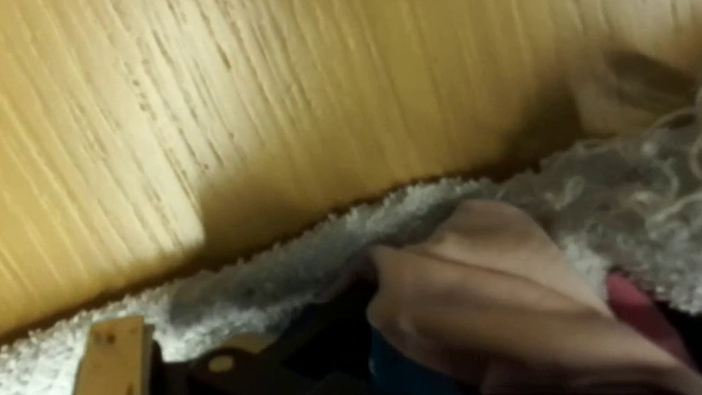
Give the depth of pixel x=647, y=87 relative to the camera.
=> Around 12.9cm.
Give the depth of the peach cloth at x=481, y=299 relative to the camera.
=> Around 11.1cm.
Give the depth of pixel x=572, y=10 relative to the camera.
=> Around 12.4cm.
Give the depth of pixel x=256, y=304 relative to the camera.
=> Around 14.5cm.
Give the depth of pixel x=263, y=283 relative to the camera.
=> Around 14.3cm.
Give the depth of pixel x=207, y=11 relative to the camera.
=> Around 12.7cm.
